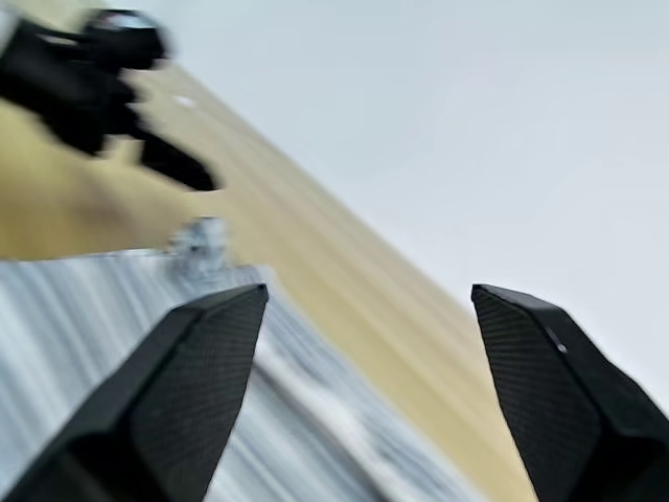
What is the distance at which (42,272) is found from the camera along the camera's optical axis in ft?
0.65

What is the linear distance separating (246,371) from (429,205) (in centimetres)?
60.3

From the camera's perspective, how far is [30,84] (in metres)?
0.19

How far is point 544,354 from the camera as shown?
6.3cm

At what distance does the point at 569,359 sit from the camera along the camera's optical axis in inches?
2.28

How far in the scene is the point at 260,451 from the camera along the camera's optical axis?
189mm

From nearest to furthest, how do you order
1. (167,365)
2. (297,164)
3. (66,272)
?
(167,365) → (66,272) → (297,164)

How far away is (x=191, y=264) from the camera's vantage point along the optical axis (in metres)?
0.26

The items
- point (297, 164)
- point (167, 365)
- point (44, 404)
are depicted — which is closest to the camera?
point (167, 365)

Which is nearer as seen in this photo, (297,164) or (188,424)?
(188,424)

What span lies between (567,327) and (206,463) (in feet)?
0.27

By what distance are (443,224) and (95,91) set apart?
558mm

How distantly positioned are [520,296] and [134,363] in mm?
87

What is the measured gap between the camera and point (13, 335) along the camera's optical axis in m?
0.16

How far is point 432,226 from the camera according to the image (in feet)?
2.10

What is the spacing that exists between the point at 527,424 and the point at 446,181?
60.6 centimetres

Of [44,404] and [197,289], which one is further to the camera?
[197,289]

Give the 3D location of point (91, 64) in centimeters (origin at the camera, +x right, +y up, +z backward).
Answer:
(-16.8, 13.7, -21.1)

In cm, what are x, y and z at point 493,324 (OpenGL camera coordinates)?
(4.1, -1.5, -8.6)

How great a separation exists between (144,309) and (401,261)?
495 millimetres

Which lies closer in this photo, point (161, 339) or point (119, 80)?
point (161, 339)

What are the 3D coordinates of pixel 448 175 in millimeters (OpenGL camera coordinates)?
(208, 180, -613)

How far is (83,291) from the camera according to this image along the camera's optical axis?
20.4 cm
